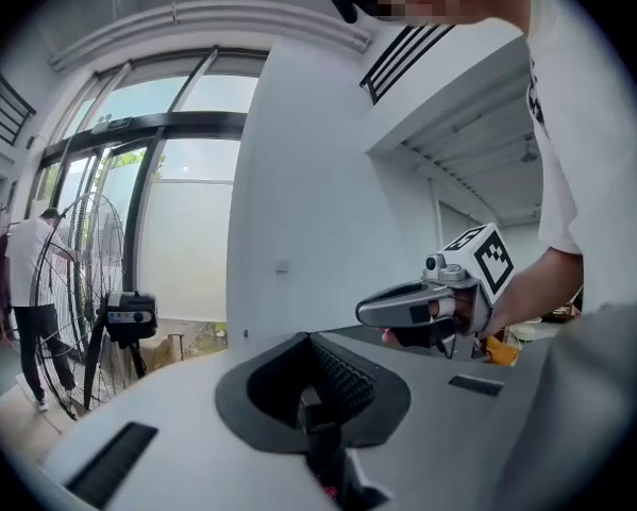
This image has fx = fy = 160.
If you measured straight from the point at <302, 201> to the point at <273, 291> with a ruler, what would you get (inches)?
About 26.4 in, straight-line.

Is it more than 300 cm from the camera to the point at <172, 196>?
No.

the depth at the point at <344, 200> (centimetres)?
128.2 cm or so.

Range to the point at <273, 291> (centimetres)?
104.0 cm.

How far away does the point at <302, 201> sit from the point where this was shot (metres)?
About 1.149 m from the camera.

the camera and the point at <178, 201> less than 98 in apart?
Yes.

